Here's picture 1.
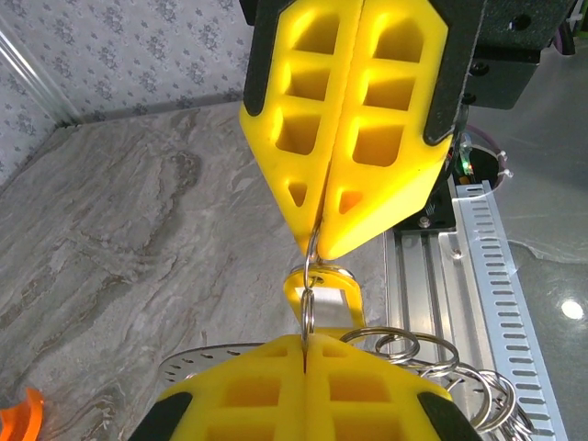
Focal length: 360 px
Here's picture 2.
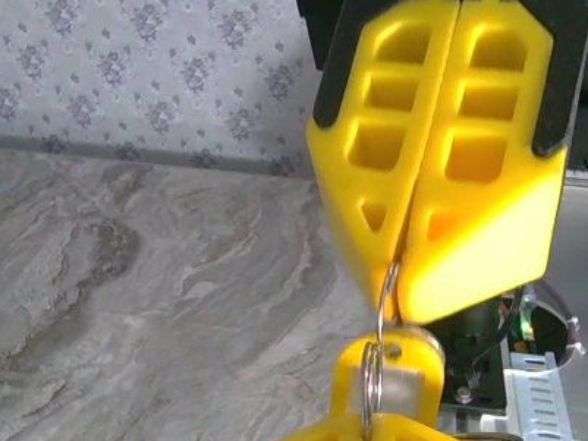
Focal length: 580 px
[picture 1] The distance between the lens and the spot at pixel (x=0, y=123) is 72.3 cm.
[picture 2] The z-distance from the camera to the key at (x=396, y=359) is 10.5 cm.
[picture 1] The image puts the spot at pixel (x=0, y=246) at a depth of 57.5 cm.
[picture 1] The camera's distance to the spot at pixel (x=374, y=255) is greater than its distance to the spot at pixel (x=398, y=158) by 33.0 cm.
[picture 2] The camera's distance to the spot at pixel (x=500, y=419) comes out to 42.9 cm.
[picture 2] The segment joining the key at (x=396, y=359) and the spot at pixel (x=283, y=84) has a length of 69.3 cm.
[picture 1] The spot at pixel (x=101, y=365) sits 40.0 cm from the camera.
